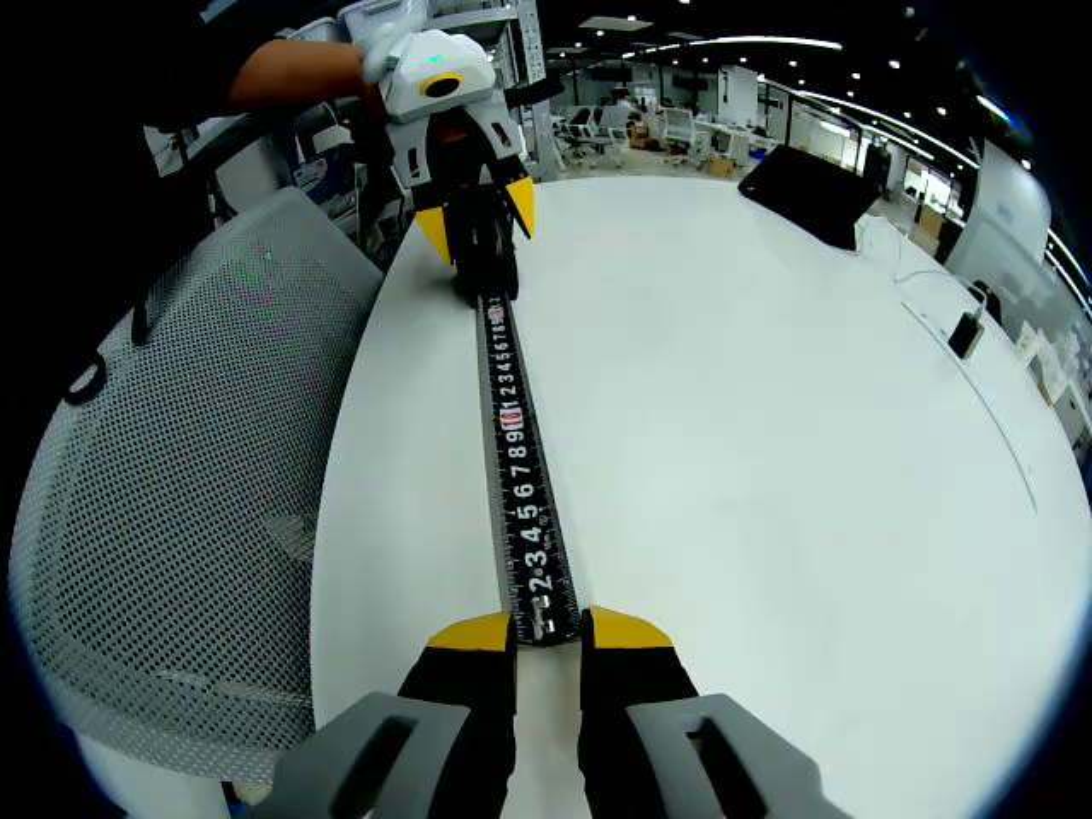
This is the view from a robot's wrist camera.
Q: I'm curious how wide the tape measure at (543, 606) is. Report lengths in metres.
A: ~0.025m
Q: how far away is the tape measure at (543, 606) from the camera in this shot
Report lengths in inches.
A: ~4.6in
